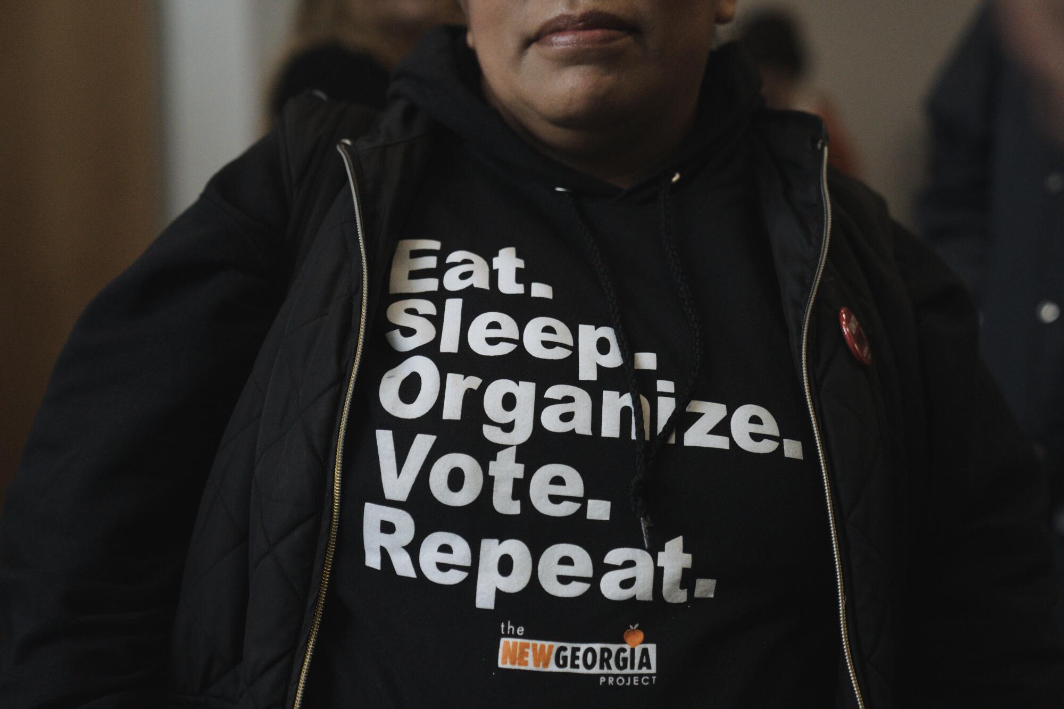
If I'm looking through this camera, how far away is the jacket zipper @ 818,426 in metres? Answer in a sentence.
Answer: The estimated depth of the jacket zipper @ 818,426 from the camera is 0.847 meters.
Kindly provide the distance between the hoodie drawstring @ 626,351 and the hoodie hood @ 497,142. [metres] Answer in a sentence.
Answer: The estimated distance from the hoodie hood @ 497,142 to the hoodie drawstring @ 626,351 is 0.152 meters.
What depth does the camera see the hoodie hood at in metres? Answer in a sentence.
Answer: In this image, the depth of the hoodie hood is roughly 0.896 meters.
